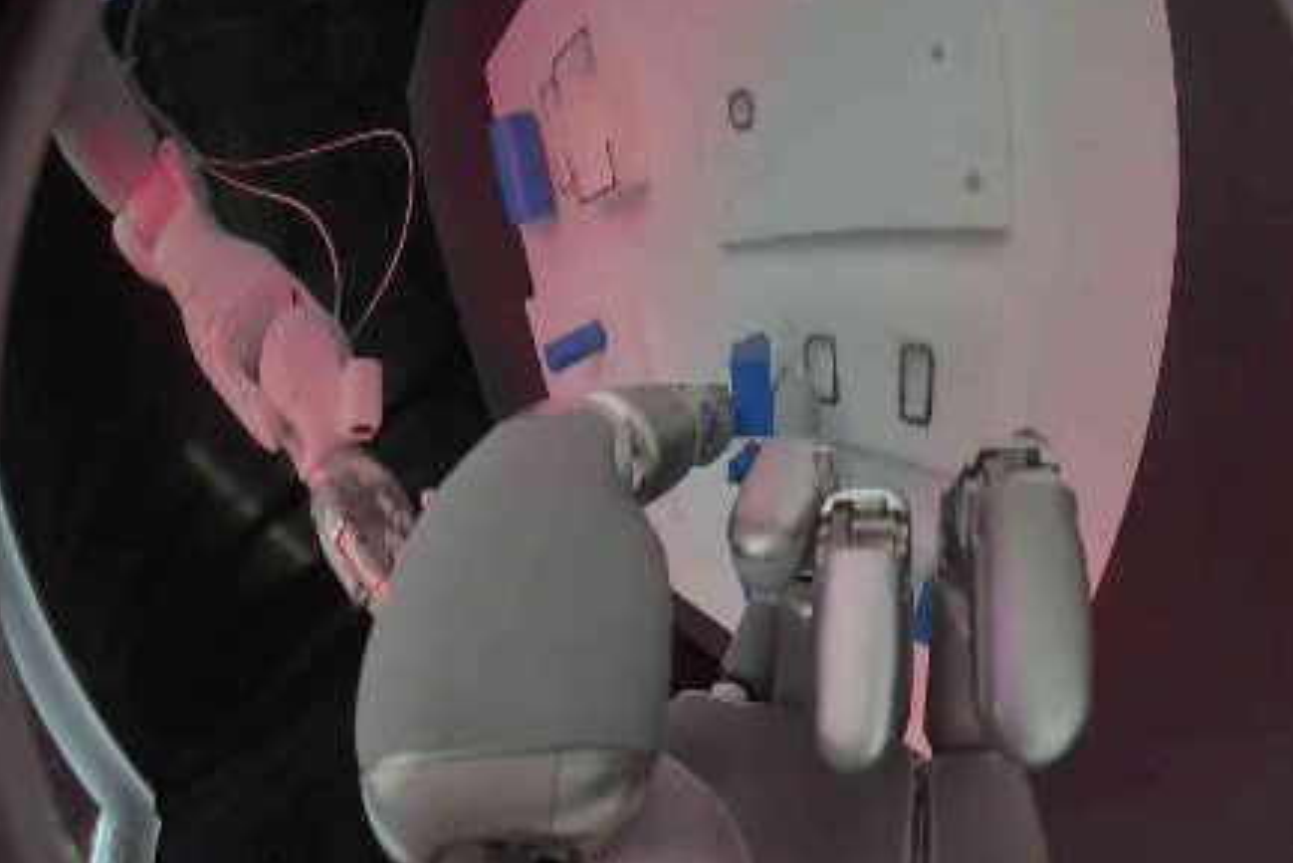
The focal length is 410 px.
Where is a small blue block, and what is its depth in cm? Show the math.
Location: (515, 141)
Opposite edges: (509, 114), (533, 219)
Size in pixels = sqrt((533 - 509)^2 + (219 - 114)^2) = 108 px
Real size: about 5.9 cm
Depth = focal length * real size / size in pixels = 410 * 5.9 / 108 = 22.4 cm
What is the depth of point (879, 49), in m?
0.089
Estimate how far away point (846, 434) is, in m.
0.156
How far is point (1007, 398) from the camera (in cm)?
10.9
